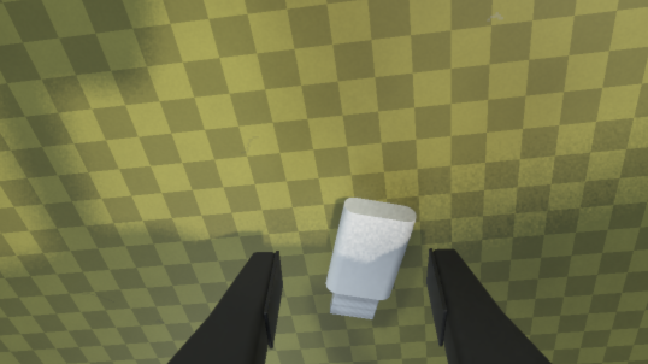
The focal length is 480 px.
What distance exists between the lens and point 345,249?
14.2 centimetres

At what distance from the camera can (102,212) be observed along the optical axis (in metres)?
0.15

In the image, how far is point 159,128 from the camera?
13.2 centimetres

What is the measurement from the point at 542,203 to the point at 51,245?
154 mm

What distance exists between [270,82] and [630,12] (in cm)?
8.6

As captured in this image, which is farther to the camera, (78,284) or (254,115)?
(78,284)

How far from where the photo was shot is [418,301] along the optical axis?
16.4 cm

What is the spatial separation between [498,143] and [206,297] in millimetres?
109

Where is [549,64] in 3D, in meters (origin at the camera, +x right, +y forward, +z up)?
(0.055, 0.116, 0.029)

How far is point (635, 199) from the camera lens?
0.14m

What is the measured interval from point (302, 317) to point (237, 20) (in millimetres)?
104

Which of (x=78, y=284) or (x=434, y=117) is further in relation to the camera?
(x=78, y=284)

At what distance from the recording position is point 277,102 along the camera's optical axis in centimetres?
12.6

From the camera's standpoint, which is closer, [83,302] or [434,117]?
[434,117]

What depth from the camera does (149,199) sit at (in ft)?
0.48

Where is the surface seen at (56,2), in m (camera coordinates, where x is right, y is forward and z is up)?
(-0.062, 0.116, 0.042)

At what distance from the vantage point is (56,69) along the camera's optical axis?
0.12 meters

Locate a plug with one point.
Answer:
[367,254]
